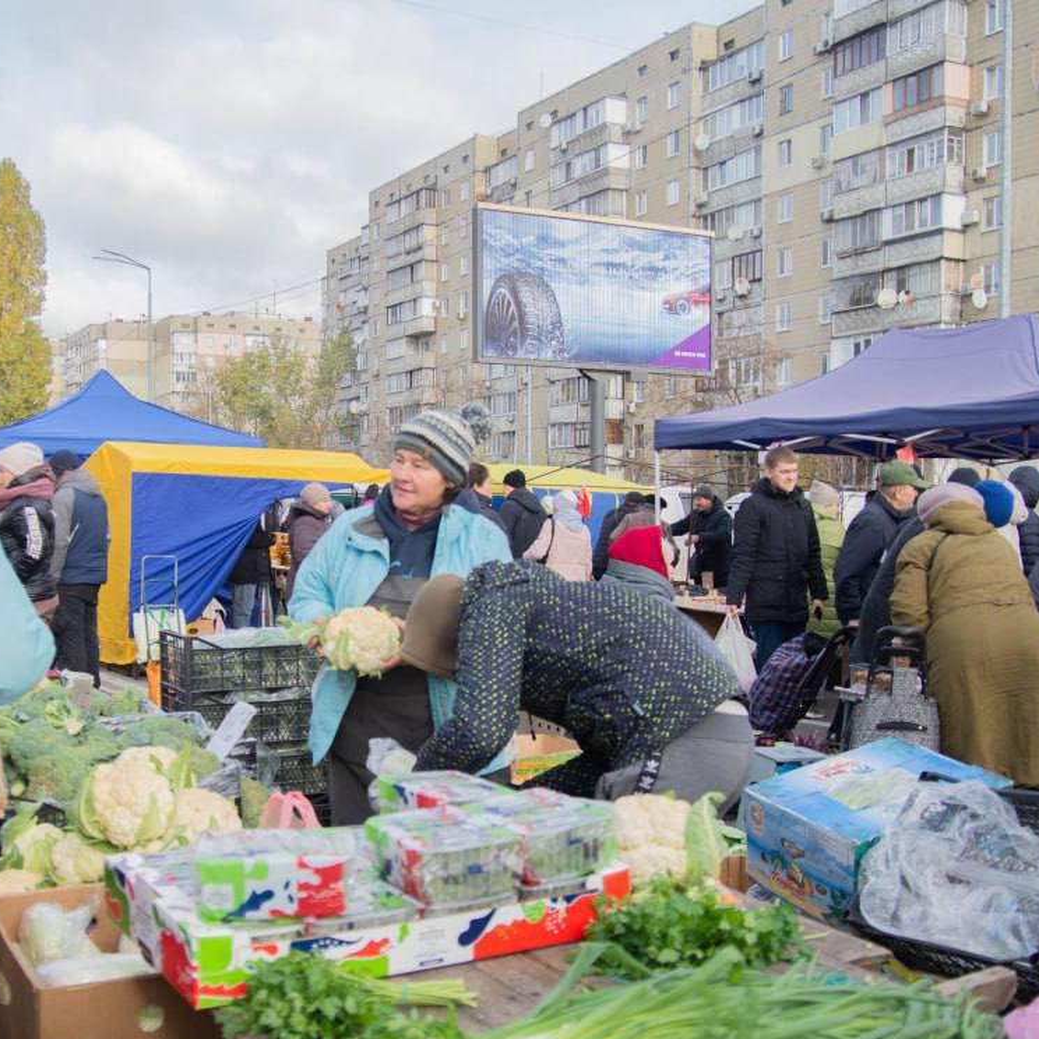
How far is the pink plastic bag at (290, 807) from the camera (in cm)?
325.3
